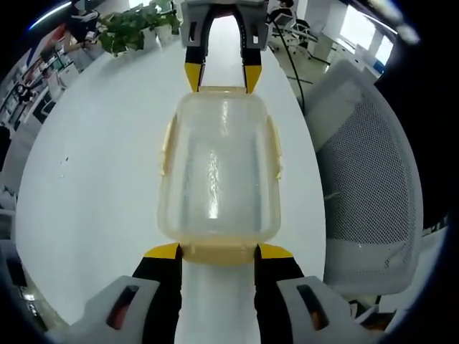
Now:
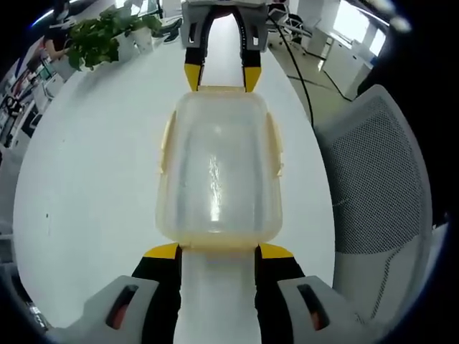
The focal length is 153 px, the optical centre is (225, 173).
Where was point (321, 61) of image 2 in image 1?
[326, 66]
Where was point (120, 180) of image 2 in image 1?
[148, 119]
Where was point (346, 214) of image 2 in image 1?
[327, 158]
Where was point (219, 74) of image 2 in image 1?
[227, 62]
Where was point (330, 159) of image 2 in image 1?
[310, 119]
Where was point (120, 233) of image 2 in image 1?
[141, 152]
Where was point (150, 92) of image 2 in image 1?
[173, 71]
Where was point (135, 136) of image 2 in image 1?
[163, 95]
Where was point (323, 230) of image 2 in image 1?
[303, 159]
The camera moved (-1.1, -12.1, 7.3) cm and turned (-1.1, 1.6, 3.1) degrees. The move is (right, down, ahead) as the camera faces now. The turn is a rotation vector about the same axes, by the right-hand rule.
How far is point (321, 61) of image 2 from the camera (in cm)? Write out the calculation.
In image 1: (326, 66)
Lens distortion: too large to triangulate
Estimated depth ≈ 204.3 cm
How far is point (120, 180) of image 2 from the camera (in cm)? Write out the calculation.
In image 1: (148, 119)
Lens distortion: too large to triangulate
Estimated depth ≈ 19.9 cm
